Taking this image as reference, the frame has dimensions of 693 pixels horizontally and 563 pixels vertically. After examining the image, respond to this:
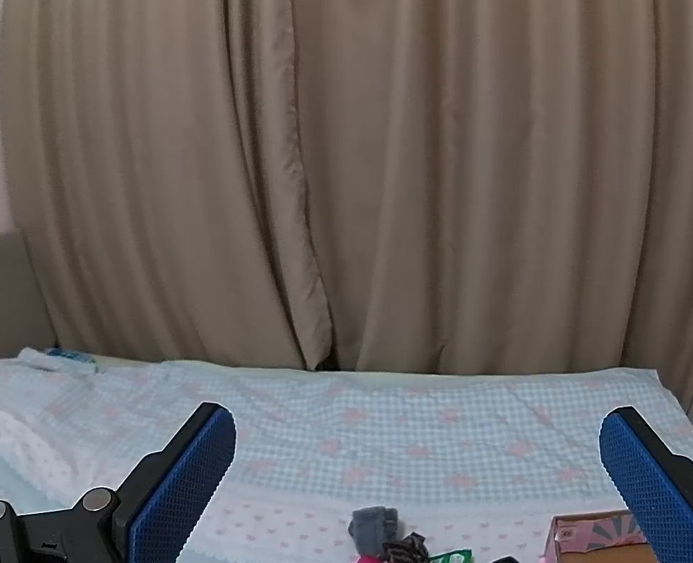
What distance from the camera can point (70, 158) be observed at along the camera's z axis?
92.5 centimetres

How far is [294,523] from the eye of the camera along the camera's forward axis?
2.256 ft

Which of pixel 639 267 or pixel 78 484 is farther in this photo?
pixel 639 267

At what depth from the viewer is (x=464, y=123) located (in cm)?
82.3

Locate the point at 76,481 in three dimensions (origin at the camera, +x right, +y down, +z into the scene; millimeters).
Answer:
(-635, 433, 766)

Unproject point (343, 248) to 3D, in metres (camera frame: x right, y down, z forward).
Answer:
(-0.007, -0.075, 0.967)

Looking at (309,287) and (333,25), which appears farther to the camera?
(309,287)

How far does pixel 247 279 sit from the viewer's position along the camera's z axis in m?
0.95

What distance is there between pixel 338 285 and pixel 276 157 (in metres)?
0.33

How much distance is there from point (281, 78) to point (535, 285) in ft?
2.33

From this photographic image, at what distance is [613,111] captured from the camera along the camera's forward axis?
28.81 inches

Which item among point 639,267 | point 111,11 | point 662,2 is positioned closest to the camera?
point 662,2

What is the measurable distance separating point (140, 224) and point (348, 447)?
0.70m

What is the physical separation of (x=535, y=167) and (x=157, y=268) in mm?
890

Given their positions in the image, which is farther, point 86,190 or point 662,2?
point 86,190

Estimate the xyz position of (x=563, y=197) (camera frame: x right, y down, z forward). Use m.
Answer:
(0.449, -0.181, 0.816)

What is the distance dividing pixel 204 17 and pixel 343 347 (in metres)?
0.82

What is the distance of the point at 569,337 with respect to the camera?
93.8 centimetres

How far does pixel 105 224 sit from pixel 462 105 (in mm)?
879

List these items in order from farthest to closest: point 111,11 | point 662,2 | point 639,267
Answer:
1. point 639,267
2. point 111,11
3. point 662,2

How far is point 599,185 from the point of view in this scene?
80.4 cm

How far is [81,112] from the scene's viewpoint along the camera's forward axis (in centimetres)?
86.8

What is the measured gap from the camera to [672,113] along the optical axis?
71.9 cm
